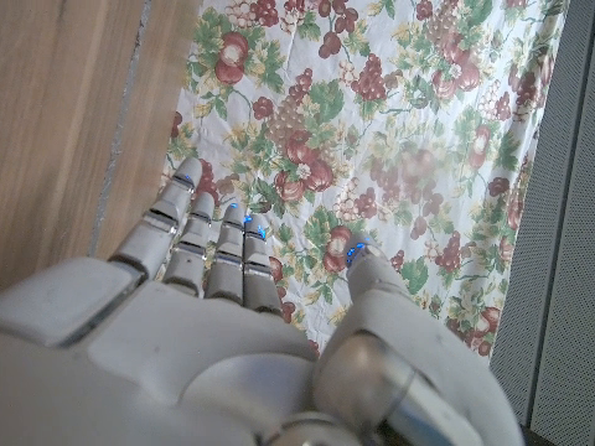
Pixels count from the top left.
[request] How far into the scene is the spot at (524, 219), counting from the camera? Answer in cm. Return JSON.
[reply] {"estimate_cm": 139.2}
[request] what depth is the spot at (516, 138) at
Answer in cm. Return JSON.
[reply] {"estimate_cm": 74.9}
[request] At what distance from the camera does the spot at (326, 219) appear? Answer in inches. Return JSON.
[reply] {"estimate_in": 24.0}
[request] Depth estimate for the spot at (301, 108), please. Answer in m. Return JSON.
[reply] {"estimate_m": 0.588}
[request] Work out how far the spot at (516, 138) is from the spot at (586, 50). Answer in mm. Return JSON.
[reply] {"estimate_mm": 1096}
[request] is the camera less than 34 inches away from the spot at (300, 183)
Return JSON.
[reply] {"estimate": true}
